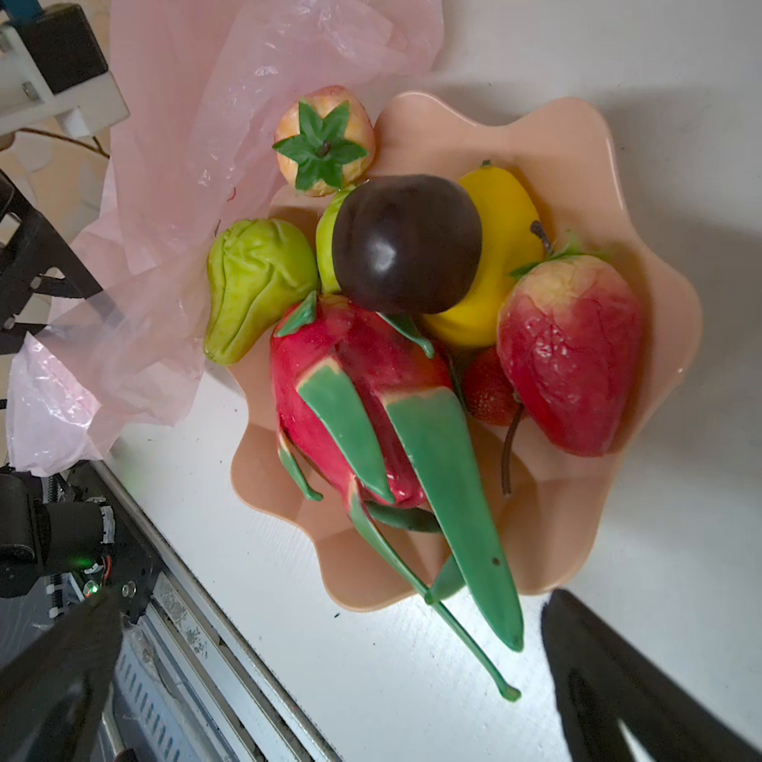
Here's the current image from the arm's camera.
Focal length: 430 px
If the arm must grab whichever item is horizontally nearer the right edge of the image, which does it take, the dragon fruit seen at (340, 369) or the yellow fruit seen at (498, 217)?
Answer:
The yellow fruit
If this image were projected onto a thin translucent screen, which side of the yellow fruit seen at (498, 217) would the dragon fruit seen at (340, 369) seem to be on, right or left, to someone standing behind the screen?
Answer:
Right
